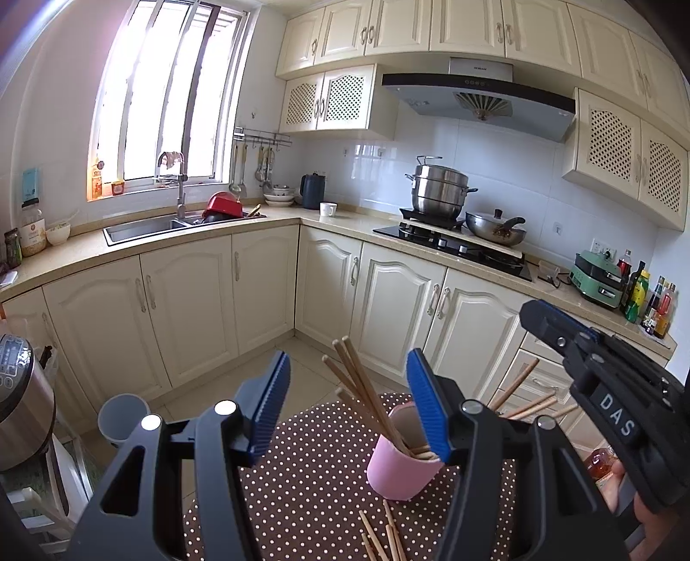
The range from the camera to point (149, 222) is forty-one inches.
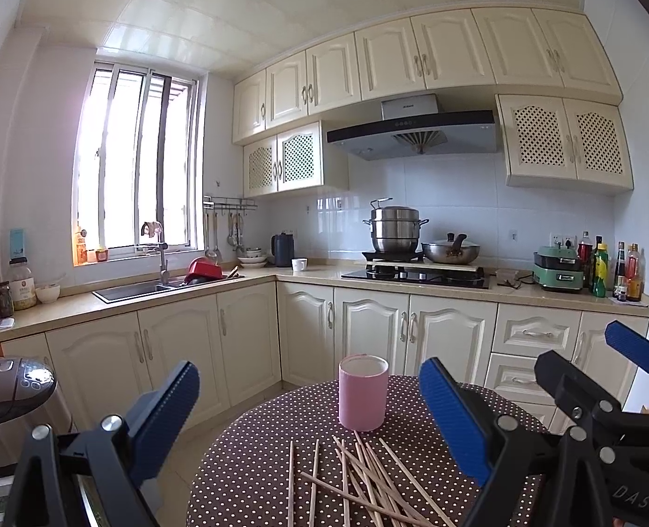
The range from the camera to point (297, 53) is sixty-five inches.
